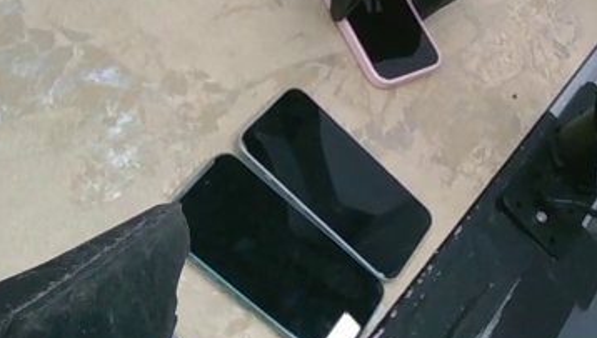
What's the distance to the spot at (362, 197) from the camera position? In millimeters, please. It's about 515 millimeters away.
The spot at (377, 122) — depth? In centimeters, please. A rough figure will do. 56 centimeters.
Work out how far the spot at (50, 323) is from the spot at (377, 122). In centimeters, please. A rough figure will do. Close to 47 centimeters.
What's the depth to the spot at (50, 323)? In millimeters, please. Roughly 104 millimeters.
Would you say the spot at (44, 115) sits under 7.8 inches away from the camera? No
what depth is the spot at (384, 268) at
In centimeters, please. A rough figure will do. It's roughly 50 centimeters from the lens.
